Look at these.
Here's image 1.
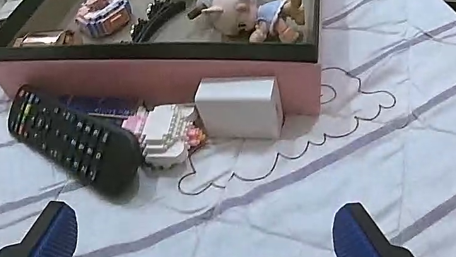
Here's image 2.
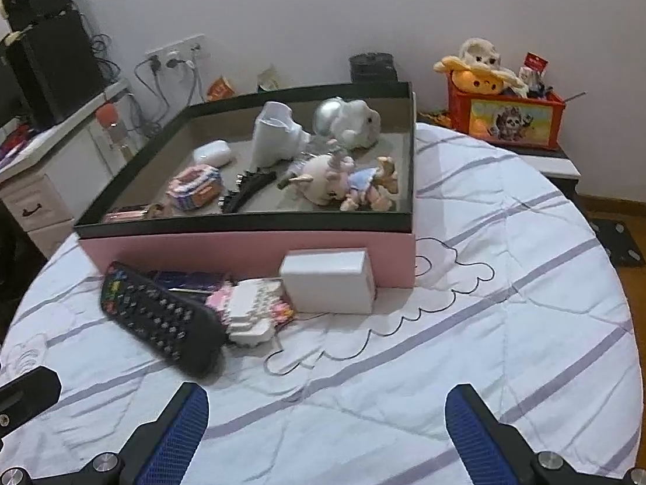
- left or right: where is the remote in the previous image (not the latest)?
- left
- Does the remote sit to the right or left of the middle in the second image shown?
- left
